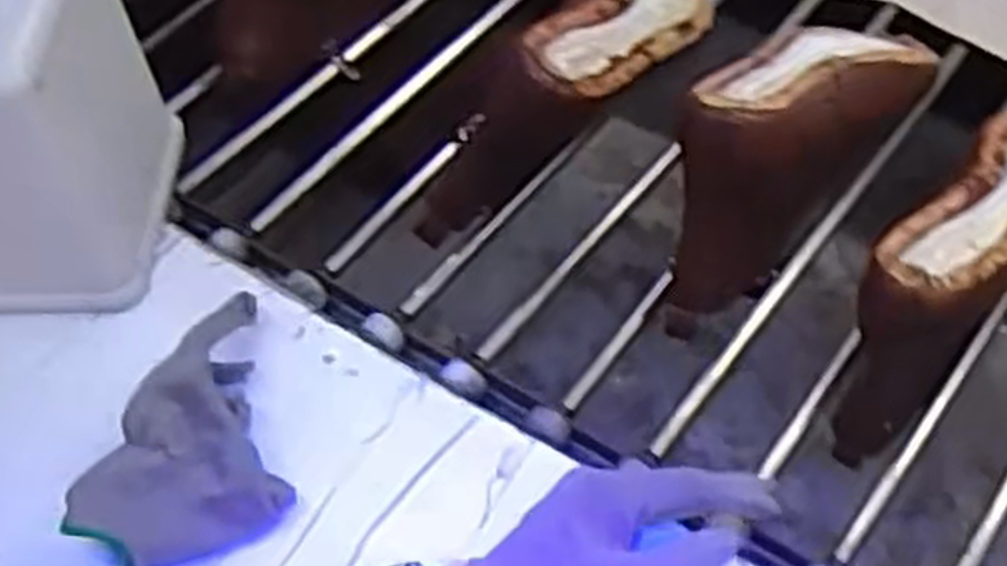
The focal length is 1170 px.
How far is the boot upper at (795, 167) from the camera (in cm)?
71.0
